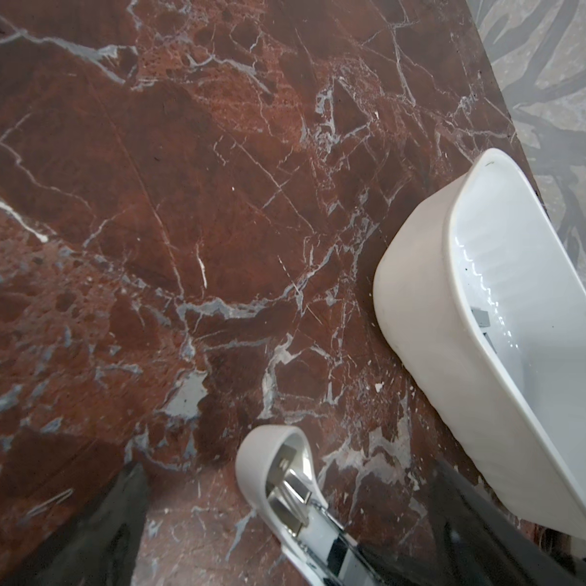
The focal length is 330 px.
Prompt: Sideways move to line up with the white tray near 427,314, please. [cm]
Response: 7.6 centimeters to the right

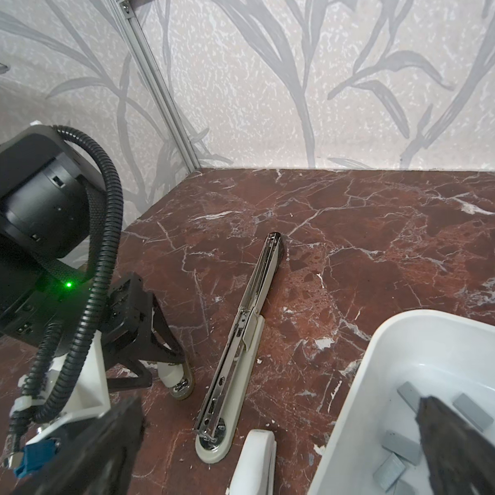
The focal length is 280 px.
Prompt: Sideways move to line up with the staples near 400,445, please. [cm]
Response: 10.5 centimeters to the right

